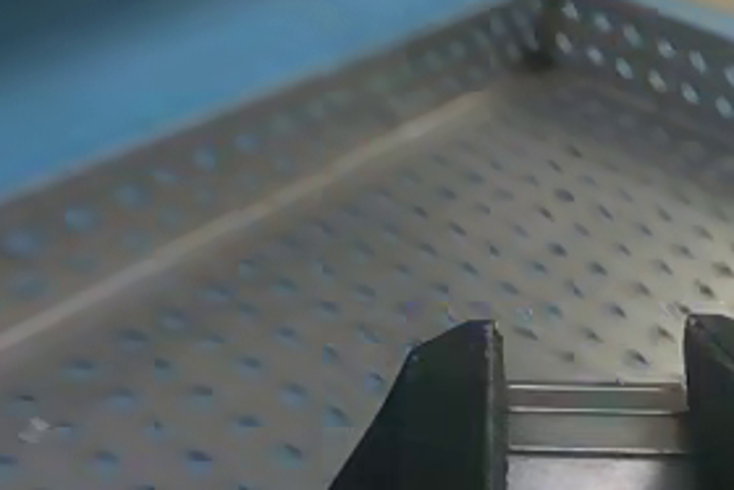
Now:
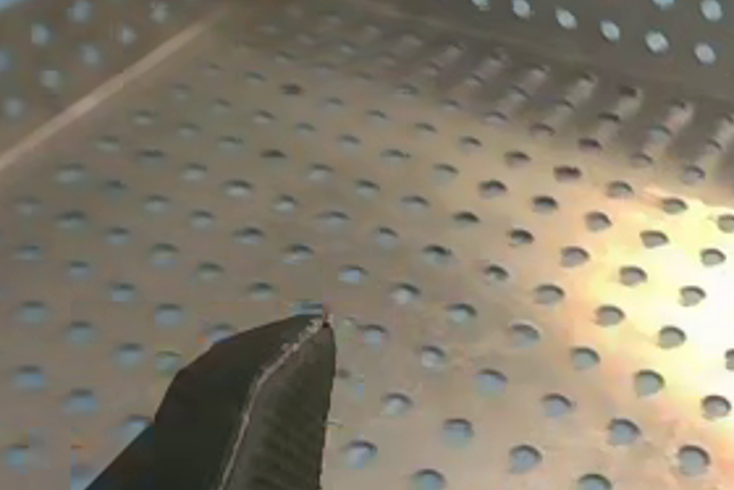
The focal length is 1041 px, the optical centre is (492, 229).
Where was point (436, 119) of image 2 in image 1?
[688, 194]
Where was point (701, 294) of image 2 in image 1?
out of view
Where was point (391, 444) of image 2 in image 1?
hidden
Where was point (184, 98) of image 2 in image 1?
[488, 141]
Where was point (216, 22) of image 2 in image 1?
[504, 89]
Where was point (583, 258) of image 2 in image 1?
out of view
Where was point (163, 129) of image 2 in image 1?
[476, 161]
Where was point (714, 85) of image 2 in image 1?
out of view
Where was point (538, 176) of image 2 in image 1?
out of view
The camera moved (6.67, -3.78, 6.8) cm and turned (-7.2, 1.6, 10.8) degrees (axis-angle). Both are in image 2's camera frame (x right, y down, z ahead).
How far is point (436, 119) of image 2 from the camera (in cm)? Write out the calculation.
Match in image 1: (688, 194)
Lens distortion: small
Without the rotation = (688, 194) rotated by (7.2, -1.6, -10.8) degrees = (638, 29)
Shift in x = 638 − 436 = 202 px
Pixels from centre = 638 − 492 = 146 px
Depth = (focal length × move right − pixels from centre × move ahead) / shift = (1041 × 6.67 − 146 × 6.8) / 202 = (6943.47 − 992.8) / 202 = 5950.67 / 202 = 29.5 cm
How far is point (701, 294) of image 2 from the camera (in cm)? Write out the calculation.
Match in image 1: out of view, so can't triangulate
Depth by eye ≈ 23.8 cm
